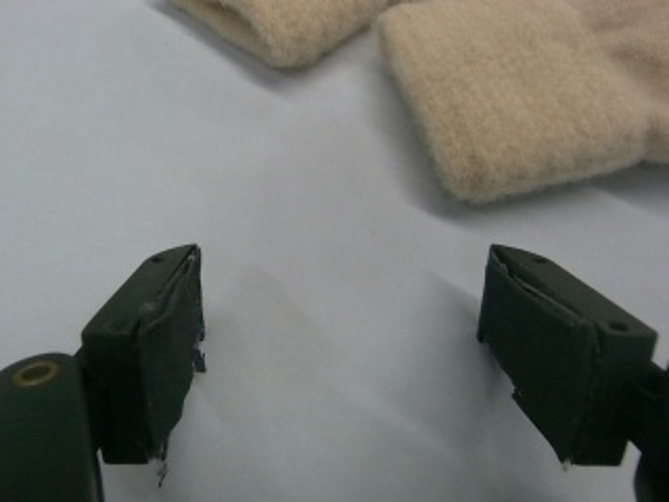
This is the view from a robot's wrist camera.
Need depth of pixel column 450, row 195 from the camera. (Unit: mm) 135 millimetres
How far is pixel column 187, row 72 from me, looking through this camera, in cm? 15.3 centimetres
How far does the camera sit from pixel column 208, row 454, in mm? 98 millimetres
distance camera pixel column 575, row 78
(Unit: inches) 5.1 inches
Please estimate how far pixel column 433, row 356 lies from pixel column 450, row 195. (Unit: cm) 4.9 centimetres
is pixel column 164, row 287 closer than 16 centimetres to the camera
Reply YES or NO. YES
